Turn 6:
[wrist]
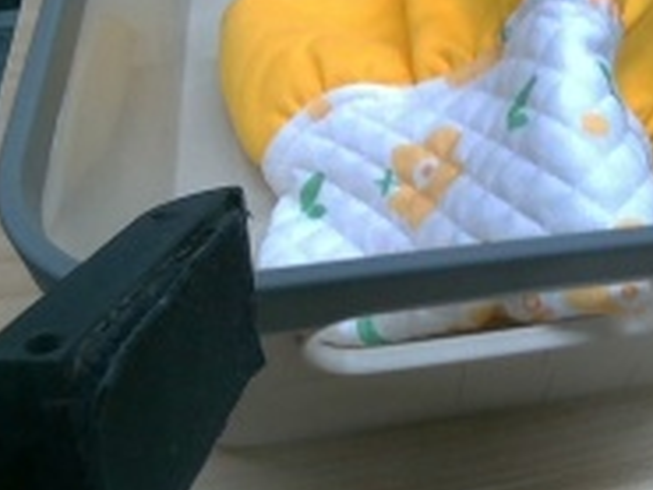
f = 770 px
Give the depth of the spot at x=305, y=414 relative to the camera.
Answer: 19.9 centimeters
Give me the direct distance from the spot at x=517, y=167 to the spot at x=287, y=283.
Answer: 6.8 centimeters
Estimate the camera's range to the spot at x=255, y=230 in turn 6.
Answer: 25.8 centimeters
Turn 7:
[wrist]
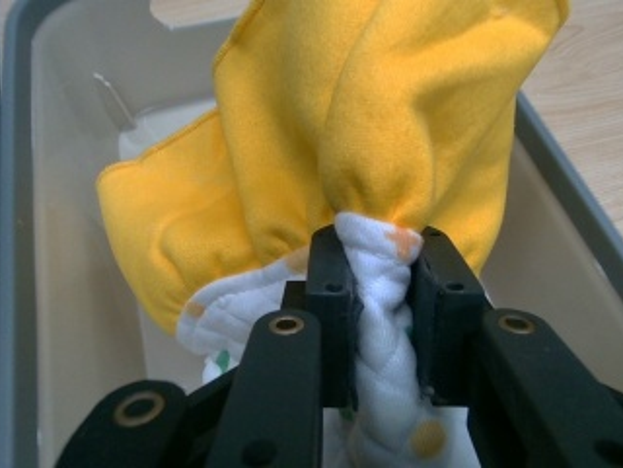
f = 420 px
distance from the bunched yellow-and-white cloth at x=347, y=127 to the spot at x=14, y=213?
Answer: 12.3 centimeters
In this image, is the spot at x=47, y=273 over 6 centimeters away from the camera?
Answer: yes
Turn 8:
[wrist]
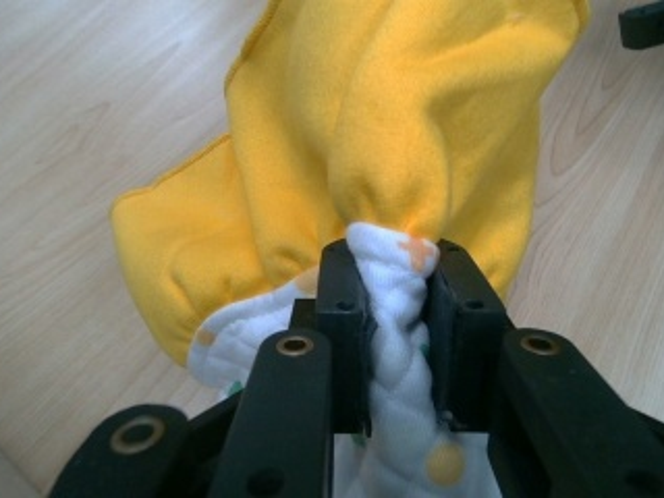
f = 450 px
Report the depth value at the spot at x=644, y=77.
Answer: 31.1 centimeters
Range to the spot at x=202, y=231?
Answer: 15.6 centimeters
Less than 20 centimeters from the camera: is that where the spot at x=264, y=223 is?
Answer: yes
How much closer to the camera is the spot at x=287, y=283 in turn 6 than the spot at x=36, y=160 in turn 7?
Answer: 2.4 centimeters
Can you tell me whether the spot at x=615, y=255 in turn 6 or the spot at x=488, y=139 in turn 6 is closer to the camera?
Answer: the spot at x=615, y=255 in turn 6
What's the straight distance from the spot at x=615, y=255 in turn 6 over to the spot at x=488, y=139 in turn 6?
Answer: 6.4 centimeters
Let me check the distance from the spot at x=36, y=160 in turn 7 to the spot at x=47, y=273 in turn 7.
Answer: 4.6 centimeters
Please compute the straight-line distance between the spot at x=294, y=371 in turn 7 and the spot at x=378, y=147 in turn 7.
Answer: 4.4 centimeters
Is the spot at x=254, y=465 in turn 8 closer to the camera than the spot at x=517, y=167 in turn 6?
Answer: yes
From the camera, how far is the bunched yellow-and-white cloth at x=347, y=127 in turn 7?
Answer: 8.1 centimeters
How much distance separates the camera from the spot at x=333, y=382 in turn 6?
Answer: 18.0 centimeters
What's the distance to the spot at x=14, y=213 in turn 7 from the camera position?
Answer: 14.4 centimeters
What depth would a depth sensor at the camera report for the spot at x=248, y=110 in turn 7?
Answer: 12.4 centimeters
